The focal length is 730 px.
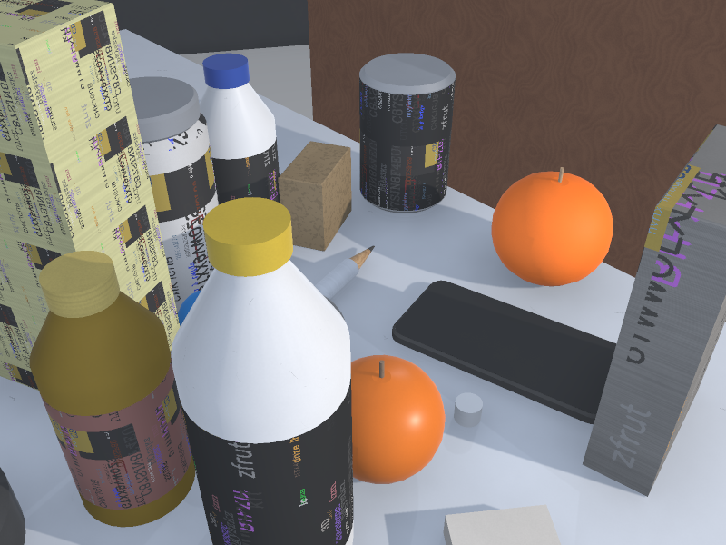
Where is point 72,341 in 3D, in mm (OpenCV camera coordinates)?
(-122, 29, 306)

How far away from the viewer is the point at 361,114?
56.8cm

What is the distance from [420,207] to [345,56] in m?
0.628

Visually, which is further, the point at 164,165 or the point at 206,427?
the point at 164,165

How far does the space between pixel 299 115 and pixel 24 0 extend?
1.393ft

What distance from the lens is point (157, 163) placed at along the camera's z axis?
42.2 cm

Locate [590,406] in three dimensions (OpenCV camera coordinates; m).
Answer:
(0.131, 0.077, 0.419)

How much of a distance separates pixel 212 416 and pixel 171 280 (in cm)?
22.5

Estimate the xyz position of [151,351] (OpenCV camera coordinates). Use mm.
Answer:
(-94, 35, 323)

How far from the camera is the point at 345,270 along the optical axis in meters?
0.514

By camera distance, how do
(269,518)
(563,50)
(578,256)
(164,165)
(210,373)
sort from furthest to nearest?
(563,50), (578,256), (164,165), (269,518), (210,373)

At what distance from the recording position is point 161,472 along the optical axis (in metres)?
0.355

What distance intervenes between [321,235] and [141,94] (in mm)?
170

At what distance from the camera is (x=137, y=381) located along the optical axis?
0.317 meters

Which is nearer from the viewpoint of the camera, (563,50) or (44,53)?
(44,53)

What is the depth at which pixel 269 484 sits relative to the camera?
0.283 meters

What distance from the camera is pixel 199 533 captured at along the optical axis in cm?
36.4

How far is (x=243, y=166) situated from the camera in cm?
50.2

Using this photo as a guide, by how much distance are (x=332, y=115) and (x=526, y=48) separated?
0.425 metres

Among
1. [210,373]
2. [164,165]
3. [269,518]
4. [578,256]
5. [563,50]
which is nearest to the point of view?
[210,373]

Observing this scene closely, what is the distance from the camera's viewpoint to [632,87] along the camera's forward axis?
81.3 centimetres

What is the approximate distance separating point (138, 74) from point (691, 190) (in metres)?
0.688

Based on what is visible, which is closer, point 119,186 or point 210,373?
point 210,373
